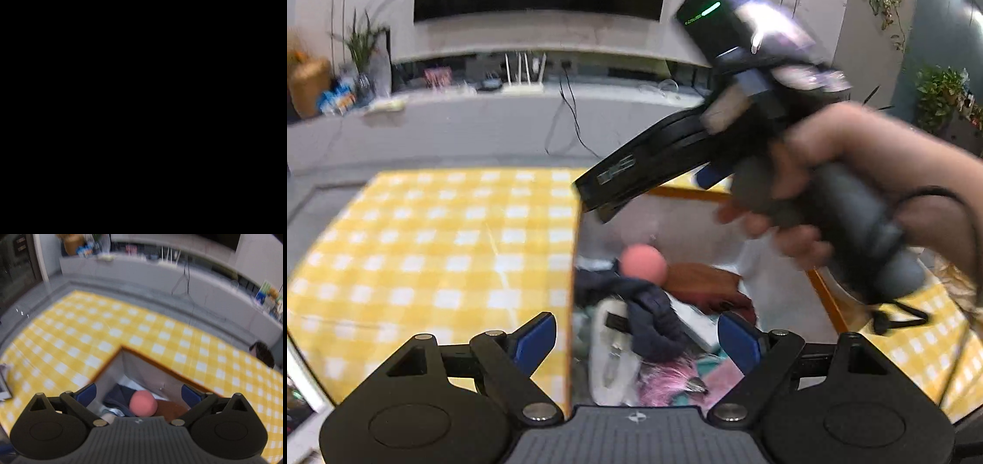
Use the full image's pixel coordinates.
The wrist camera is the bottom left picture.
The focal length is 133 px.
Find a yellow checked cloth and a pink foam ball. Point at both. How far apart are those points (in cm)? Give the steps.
Yellow checked cloth: pixel (106, 325), depth ≈ 37.6 cm
Pink foam ball: pixel (143, 403), depth ≈ 20.7 cm
Offset across the image ≈ 19.3 cm
Depth offset = 37.6 - 20.7 = 16.9 cm
Total distance = √(offset across the image² + depth offset²) = √(19.3² + 16.9²) = 25.7 cm
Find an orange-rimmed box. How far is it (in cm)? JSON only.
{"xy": [159, 363], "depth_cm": 18.3}
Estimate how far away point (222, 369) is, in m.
0.317
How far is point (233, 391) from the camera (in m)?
0.281
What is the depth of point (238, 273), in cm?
88.3
